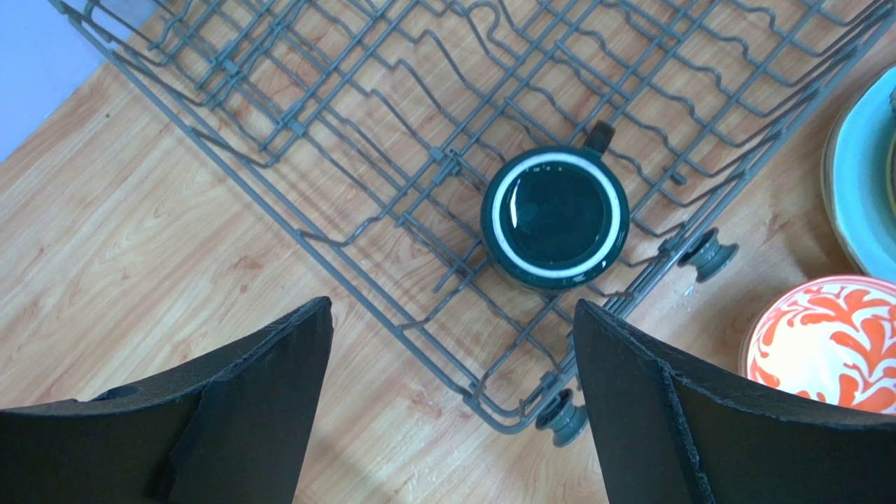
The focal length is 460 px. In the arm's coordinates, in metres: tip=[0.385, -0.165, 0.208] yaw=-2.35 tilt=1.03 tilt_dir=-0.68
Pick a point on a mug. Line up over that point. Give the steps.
Mug: pixel (554, 218)
Spot straight below the gripper: (495, 320)
Error right in the picture ~ 0.039 m
Error up in the picture ~ 0.055 m
Picture right, in the arm's axes = (cos(yaw), sin(yaw)) = (cos(-2.35), sin(-2.35)) = (-0.703, -0.711)
Picture up, in the arm's axes = (-sin(yaw), cos(yaw)) = (0.711, -0.703)
Move = error right * picture right + error up * picture up = 0.039 * (-0.703, -0.711) + 0.055 * (0.711, -0.703) = (0.012, -0.066) m
Target = tip + move = (0.385, -0.165) + (0.012, -0.066) = (0.397, -0.231) m
Length of the move = sqrt(0.012**2 + (-0.066)**2) = 0.067 m
Lined up before moving (within 0.02 m)? 0.067 >= 0.02, so no
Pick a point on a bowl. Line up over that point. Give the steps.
Bowl: pixel (831, 337)
Spot straight below the gripper: (495, 320)
Error right in the picture ~ 0.220 m
Error up in the picture ~ -0.011 m
Picture right, in the arm's axes = (cos(yaw), sin(yaw)) = (cos(-2.35), sin(-2.35)) = (-0.703, -0.711)
Picture up, in the arm's axes = (-sin(yaw), cos(yaw)) = (0.711, -0.703)
Move = error right * picture right + error up * picture up = 0.220 * (-0.703, -0.711) + (-0.011) * (0.711, -0.703) = (-0.162, -0.149) m
Target = tip + move = (0.385, -0.165) + (-0.162, -0.149) = (0.223, -0.314) m
Length of the move = sqrt((-0.162)**2 + (-0.149)**2) = 0.220 m
Lined up before moving (within 0.02 m)? 0.220 >= 0.02, so no
